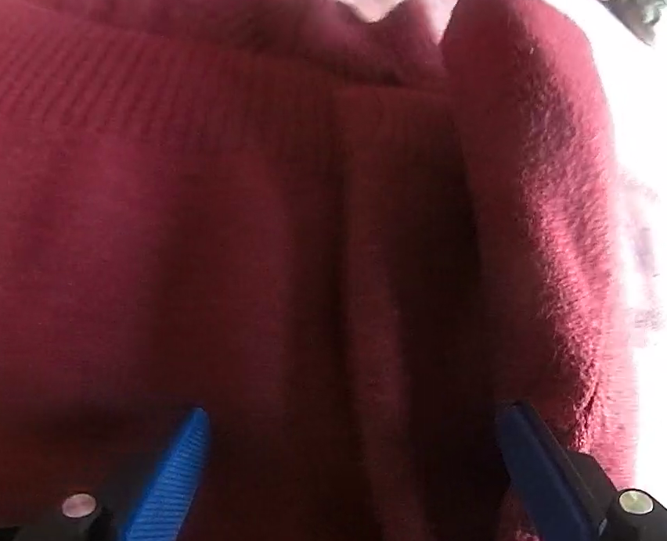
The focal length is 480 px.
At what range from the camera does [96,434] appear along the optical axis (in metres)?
0.113

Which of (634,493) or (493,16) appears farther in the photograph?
(493,16)

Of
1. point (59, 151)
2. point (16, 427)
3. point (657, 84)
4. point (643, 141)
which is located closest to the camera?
point (16, 427)

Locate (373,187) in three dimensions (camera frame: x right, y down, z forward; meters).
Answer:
(0.012, -0.027, 0.152)

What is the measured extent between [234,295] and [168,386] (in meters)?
0.032

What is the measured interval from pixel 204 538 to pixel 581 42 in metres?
0.206

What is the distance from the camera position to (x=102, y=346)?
4.77 inches

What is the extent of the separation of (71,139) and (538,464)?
15.9 cm

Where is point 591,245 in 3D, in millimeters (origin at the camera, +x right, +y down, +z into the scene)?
(74, -8, 125)

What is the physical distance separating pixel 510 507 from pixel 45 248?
144mm

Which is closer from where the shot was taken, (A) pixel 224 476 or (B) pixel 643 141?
(A) pixel 224 476

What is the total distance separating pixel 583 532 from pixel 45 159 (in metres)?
0.169

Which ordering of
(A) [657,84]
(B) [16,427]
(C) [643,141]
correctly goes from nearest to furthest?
(B) [16,427] < (C) [643,141] < (A) [657,84]

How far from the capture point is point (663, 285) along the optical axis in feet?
0.946

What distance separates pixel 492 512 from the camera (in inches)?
4.45

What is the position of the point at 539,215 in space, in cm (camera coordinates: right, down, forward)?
(5.7, -1.6, 12.5)

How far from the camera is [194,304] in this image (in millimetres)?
133

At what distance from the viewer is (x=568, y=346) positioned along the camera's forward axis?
111mm

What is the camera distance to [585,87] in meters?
0.139

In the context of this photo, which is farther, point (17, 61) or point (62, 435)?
point (17, 61)

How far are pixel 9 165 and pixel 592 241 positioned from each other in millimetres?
178

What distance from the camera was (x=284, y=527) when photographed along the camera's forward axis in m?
0.117

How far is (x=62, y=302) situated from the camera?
121 mm
